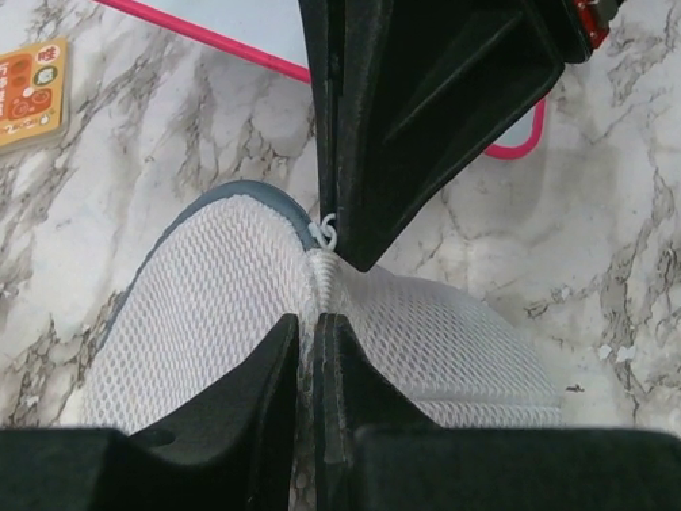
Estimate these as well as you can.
1. Give me the depth of pixel (213,141).
a) 62.4 cm
b) 43.0 cm
b
2. Check whether the distance from the camera to pixel (271,182) is below 79 cm.
a) Yes
b) No
a
3. Would you say pixel (458,258) lies more than 47 cm from where the camera is?
a) Yes
b) No
b
4. please estimate depth for pixel (64,19)
a) 52.8 cm
b) 125.7 cm
c) 193.9 cm
d) 81.5 cm
a
5. Find the real distance, not the image one, between pixel (64,19) and pixel (513,225).
a) 23.7 cm
b) 44.2 cm
c) 82.5 cm
d) 154.1 cm
b
6. Identify the one closer to the camera: pixel (513,225) or pixel (207,126).
a) pixel (513,225)
b) pixel (207,126)
a
7. Tell me the distance from the viewpoint to pixel (374,254).
a) 3.5 cm
b) 7.6 cm
c) 1.6 cm
d) 16.6 cm
d
